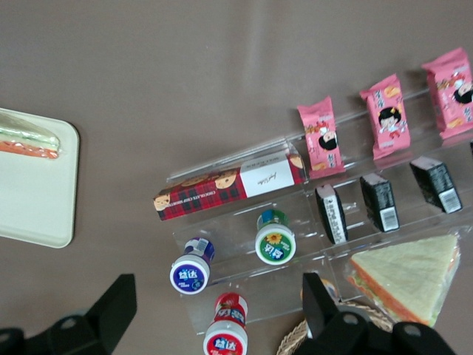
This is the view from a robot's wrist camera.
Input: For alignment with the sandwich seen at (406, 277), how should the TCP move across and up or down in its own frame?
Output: Right by 20.7 centimetres; down by 8.8 centimetres.
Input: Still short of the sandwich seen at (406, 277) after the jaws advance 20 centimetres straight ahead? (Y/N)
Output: N.
